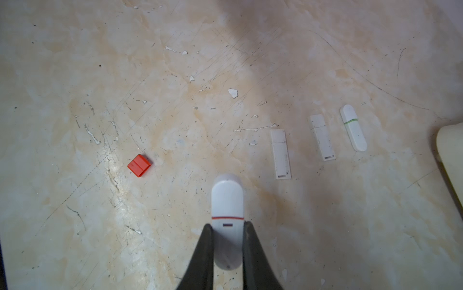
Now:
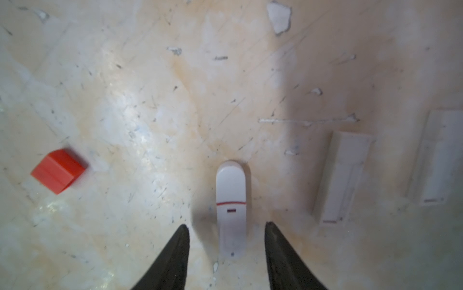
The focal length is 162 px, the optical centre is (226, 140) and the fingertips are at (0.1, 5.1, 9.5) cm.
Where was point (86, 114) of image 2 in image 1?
[155, 137]
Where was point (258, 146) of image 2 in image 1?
[236, 142]
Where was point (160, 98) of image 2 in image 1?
[189, 126]
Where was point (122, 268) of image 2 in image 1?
[164, 236]
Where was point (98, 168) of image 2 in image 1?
[157, 164]
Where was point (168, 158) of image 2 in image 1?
[193, 154]
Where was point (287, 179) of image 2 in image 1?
[254, 158]
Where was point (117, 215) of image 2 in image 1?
[164, 192]
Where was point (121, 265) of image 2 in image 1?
[163, 232]
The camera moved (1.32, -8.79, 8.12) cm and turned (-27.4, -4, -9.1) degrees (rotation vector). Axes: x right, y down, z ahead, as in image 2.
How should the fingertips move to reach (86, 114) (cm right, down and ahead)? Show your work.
Match in image 1: (155, 137)
Lens distortion: small
Corrected for the turn = (155, 137) rotated by (27.4, 4, 9.1) degrees = (167, 41)
Disparity in x = 167 - 86 = 81 px
Pixels from centre = 167 - 226 = -59 px
Depth = (focal length × move right - pixels from centre × move ahead) / disparity = (162 × 1.32 - (-59) × 8.12) / 81 = (213.84 - (-479.08)) / 81 = 692.92 / 81 = 8.6 cm
Right of the camera ≈ -7.4 cm
Down from the camera ≈ -1.2 cm
Offset = (right, down, depth) - fingertips = (-7.4, -1.2, 8.6) - (0.1, 5.1, 9.5) = (-7.5, -6.3, -0.9) cm
Between the fingers? no
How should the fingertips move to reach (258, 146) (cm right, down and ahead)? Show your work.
Match in image 1: (236, 142)
Lens distortion: small
Corrected for the turn = (236, 142) rotated by (27.4, 4, 9.1) degrees = (256, 61)
Disparity in y = 61 - 146 = -85 px
Pixels from centre = 61 - 140 = -79 px
Depth = (focal length × move down - pixels from centre × move ahead) / disparity = (162 × (-8.79) - (-79) × 8.12) / (-85) = (-1423.98 - (-641.48)) / (-85) = -782.5 / (-85) = 9.2 cm
Right of the camera = (x - centre x) × depth / focal length = (258 - 226) × 9.2 / 162 = 1.8 cm
Down from the camera = (y - centre y) × depth / focal length = (146 - 140) × 9.2 / 162 = 0.3 cm
Offset = (right, down, depth) - fingertips = (1.8, 0.3, 9.2) - (0.1, 5.1, 9.5) = (1.7, -4.8, -0.3) cm
Between the fingers? no
